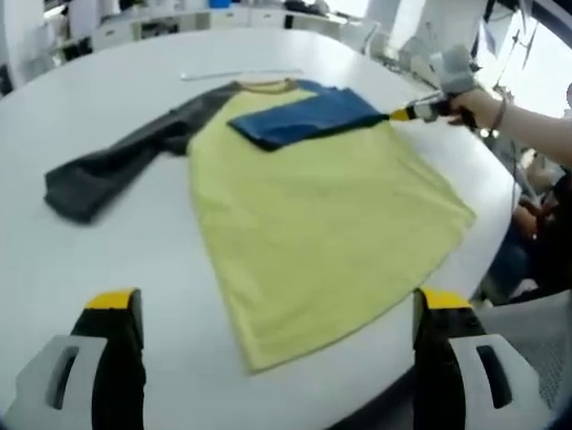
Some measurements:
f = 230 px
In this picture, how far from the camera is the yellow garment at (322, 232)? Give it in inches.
8.9

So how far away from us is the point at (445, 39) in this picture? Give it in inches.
102.2

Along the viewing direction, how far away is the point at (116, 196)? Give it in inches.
8.1

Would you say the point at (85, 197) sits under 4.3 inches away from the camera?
No.

